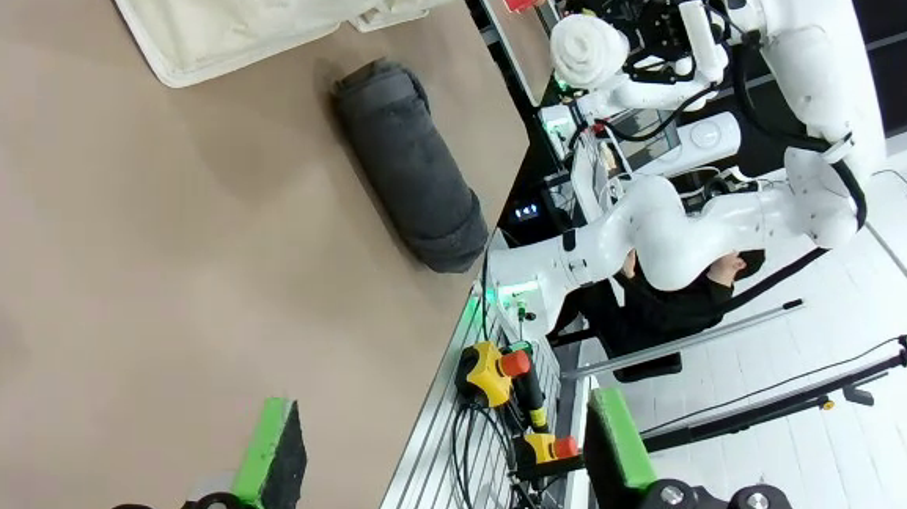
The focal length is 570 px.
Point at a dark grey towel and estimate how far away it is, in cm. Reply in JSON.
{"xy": [382, 106], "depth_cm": 47.4}
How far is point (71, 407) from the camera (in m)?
0.216
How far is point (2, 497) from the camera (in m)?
0.171
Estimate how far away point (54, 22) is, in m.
0.255
